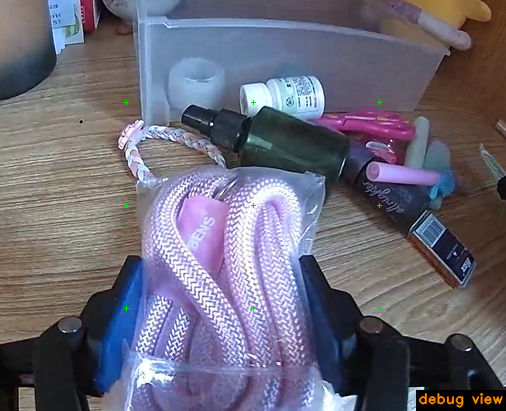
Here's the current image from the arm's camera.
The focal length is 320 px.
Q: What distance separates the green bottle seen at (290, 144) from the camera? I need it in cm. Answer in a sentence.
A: That's 15.8 cm.
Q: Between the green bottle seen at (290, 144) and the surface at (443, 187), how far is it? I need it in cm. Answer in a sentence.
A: They're about 11.2 cm apart.
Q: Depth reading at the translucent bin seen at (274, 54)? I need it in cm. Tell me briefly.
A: Somewhere near 18.3 cm.
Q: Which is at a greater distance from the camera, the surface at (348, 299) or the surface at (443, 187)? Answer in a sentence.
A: It would be the surface at (443, 187).
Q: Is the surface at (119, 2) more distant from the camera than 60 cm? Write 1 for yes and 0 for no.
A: 0
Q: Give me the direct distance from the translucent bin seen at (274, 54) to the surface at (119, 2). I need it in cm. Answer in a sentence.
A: That's roughly 20.1 cm.
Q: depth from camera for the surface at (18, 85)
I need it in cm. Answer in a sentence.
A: That's 19.1 cm.
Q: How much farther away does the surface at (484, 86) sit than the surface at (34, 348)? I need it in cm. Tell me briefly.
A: 31.0 cm behind.
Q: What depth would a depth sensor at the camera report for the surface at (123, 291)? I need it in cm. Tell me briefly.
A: 8.9 cm from the camera.
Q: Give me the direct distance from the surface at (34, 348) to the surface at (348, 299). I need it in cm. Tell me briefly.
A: About 8.6 cm.
